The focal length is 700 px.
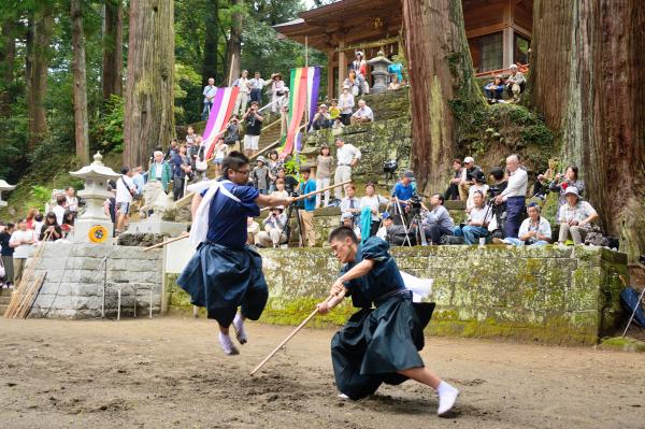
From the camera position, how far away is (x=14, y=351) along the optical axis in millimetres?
7727

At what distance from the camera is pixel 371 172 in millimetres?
18000

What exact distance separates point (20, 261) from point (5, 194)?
16456mm

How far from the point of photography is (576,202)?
1006 cm

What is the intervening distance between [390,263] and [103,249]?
858cm

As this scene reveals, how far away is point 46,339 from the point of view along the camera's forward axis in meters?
8.96

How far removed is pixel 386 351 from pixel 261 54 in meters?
30.7

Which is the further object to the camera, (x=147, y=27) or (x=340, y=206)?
(x=147, y=27)

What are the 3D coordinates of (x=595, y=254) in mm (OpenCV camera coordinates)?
(3412, 498, 8742)

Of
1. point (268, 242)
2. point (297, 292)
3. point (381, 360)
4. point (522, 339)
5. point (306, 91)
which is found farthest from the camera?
point (306, 91)

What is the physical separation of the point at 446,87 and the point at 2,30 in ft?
80.0

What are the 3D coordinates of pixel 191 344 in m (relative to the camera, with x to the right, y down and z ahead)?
(-1.67, 1.66, 8.92)

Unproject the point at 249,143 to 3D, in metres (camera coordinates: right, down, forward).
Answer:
(-2.08, -2.03, 20.00)

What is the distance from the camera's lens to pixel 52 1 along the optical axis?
24562 mm

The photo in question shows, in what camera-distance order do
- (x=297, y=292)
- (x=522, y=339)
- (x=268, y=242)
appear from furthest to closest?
1. (x=268, y=242)
2. (x=297, y=292)
3. (x=522, y=339)

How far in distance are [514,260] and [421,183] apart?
542 cm

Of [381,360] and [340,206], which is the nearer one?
[381,360]

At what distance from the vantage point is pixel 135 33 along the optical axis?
69.9ft

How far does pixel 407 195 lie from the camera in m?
12.5

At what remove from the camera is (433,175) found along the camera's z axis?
14.5 m

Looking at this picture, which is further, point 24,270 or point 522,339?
point 24,270

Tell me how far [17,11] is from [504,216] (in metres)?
21.5

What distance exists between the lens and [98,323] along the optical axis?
1165 cm
